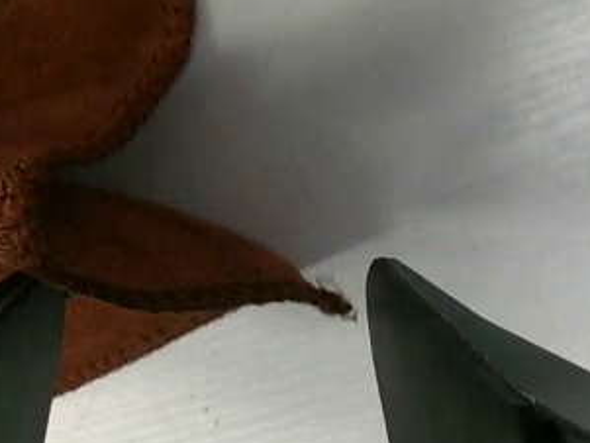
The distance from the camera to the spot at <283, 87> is 0.16 meters.
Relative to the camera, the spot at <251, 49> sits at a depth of 0.16 meters.
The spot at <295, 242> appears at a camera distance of 0.17 meters.
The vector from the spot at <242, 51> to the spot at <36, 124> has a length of 0.04 meters.
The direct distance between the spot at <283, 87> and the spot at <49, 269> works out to 0.06 meters.
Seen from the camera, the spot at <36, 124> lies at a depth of 0.15 meters.
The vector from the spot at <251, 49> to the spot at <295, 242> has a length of 0.04 meters.
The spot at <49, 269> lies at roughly 0.14 meters from the camera.
